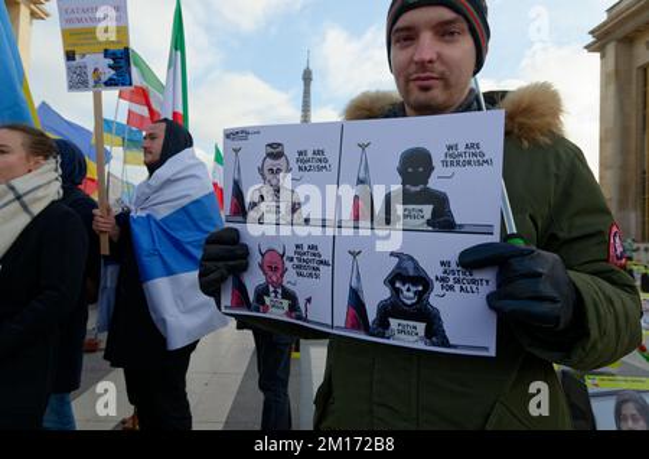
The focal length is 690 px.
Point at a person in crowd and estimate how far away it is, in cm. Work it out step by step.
Position in the image: (160, 306)
Opposite edges: (152, 427), (169, 121)
Size in pixels = sqrt((169 - 152)^2 + (427 - 121)^2) = 306 px
Real size: about 150.0 cm
Depth = focal length * real size / size in pixels = 690 * 150.0 / 306 = 338.2 cm
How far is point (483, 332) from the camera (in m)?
1.616
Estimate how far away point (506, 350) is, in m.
1.693
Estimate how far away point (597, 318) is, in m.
1.555
